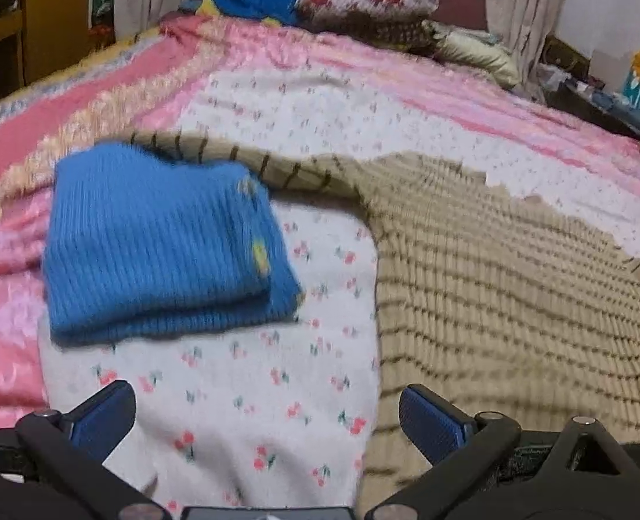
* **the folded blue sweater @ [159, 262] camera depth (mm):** 269
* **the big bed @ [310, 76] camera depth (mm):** 674
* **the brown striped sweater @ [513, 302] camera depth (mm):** 365
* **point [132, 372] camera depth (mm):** 240
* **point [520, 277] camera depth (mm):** 386
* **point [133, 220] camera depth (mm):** 278
